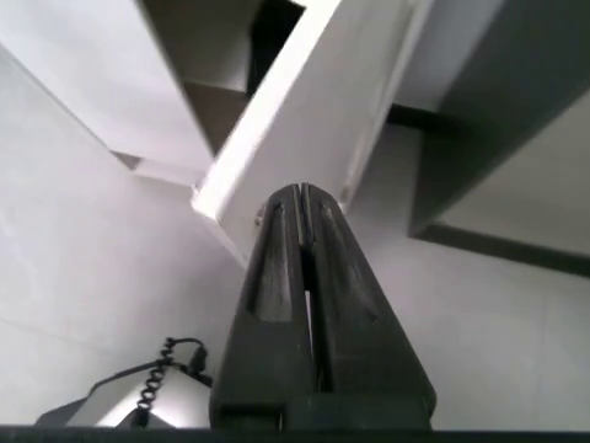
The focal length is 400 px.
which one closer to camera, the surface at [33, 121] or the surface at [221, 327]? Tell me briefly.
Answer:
Going with the surface at [221, 327].
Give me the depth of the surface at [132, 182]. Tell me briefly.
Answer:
102.8 centimeters or so.
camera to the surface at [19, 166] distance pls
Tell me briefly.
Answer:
107.5 centimeters or so.
